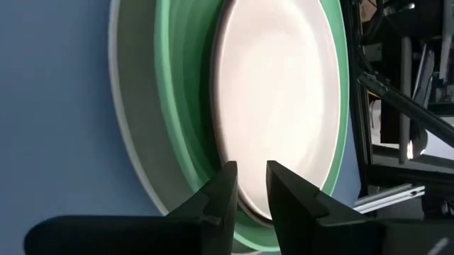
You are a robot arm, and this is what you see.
Is the gap between the fingertips and the light green plate at (x=186, y=121) smaller than 20 mm?
Answer: no
Is the gap between the fingertips and the grey plate at (x=128, y=106) smaller than 42 mm?
Answer: no
